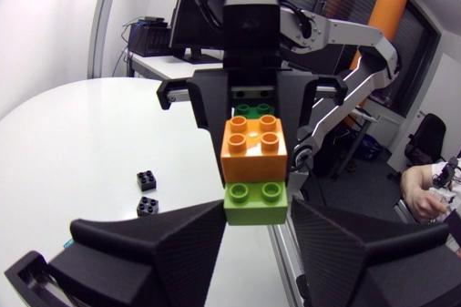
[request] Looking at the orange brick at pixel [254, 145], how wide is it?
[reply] 3.1 cm
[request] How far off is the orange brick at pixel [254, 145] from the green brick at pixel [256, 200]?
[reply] 2.7 cm
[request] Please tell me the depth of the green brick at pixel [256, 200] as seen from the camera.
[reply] 9.1 cm
